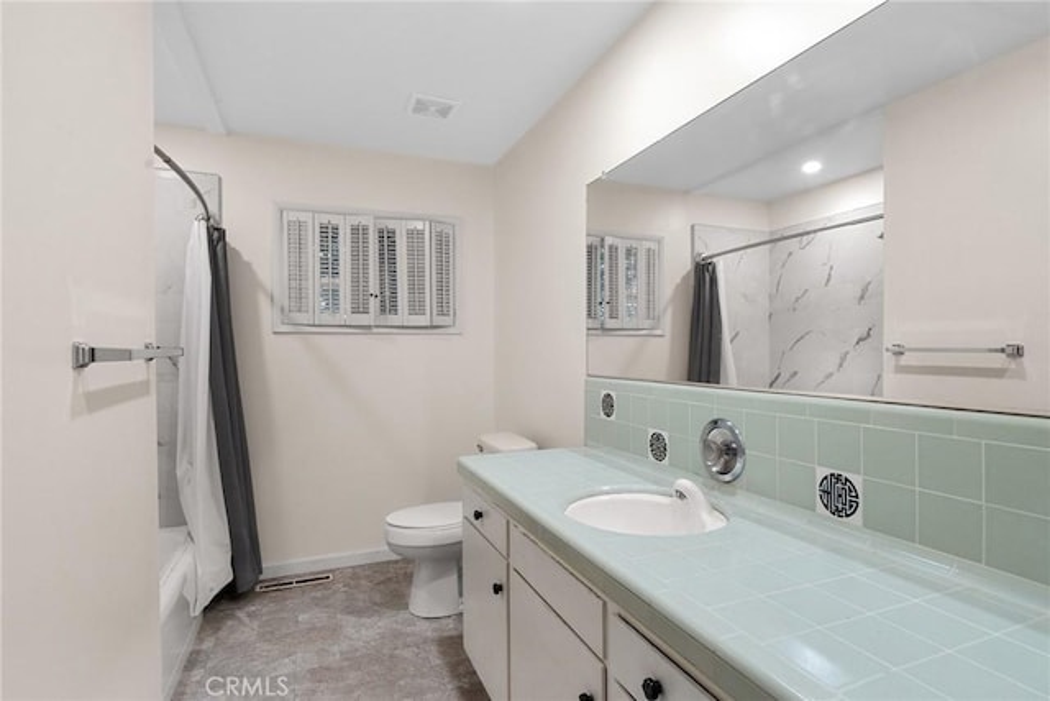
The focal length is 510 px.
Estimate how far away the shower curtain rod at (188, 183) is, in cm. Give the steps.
Opposite edges: (157, 144), (218, 224)
Actual size ≈ 45.0 cm
Size in the image = √((218 − 157)² + (224 − 144)²) = 101 px
Distance from the camera = focal length × actual size ÷ size in the image = 510 × 45.0 ÷ 101 = 227.2 cm
